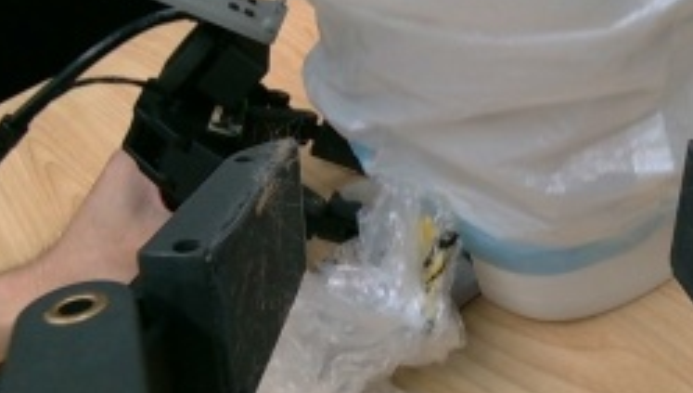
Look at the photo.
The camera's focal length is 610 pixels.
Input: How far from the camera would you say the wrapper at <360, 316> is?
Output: 220 millimetres
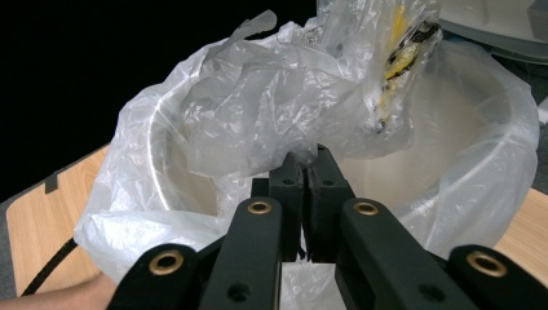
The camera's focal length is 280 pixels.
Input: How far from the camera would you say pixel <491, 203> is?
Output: 120 millimetres
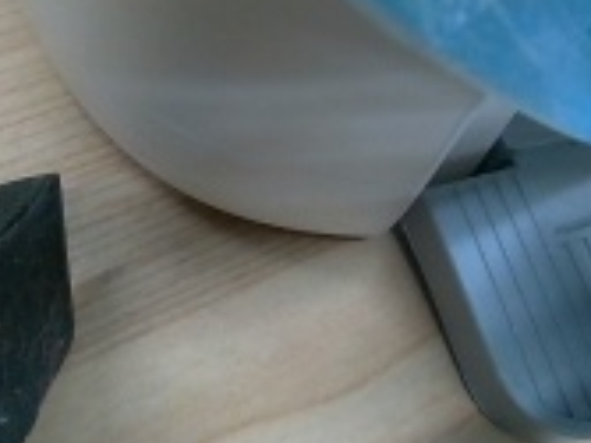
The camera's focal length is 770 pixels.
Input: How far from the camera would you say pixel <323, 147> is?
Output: 83 millimetres
